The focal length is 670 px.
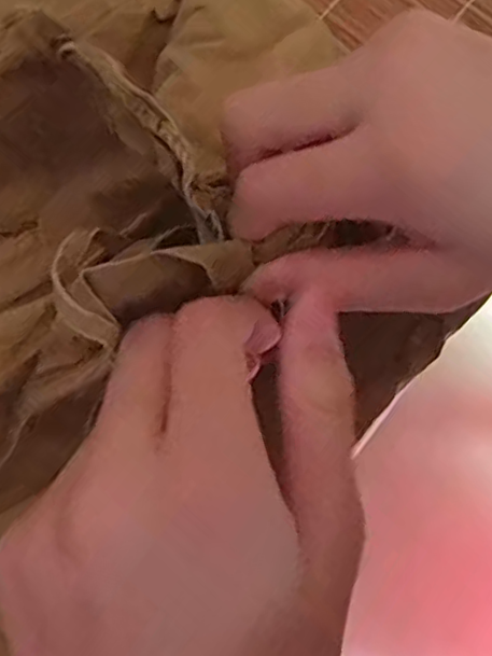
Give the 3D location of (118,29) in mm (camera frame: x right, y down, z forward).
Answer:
(-66, -155, 329)

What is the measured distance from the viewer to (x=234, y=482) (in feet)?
0.616

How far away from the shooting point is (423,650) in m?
0.797

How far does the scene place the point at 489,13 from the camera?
35.5cm

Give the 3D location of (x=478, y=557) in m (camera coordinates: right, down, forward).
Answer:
(0.263, 0.244, 0.802)

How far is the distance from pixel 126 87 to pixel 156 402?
0.301 feet

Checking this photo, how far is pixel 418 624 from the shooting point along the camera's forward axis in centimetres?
80.3

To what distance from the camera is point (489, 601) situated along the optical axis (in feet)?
2.610

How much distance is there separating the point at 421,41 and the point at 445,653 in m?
0.755

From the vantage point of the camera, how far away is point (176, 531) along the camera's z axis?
0.180m

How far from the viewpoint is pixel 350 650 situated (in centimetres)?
79.6

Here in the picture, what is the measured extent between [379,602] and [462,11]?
0.654 metres

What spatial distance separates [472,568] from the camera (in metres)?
0.803

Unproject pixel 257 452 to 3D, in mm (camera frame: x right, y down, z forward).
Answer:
(4, 31, 191)

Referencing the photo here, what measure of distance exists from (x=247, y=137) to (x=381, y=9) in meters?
0.221

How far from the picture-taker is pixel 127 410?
19.1 centimetres
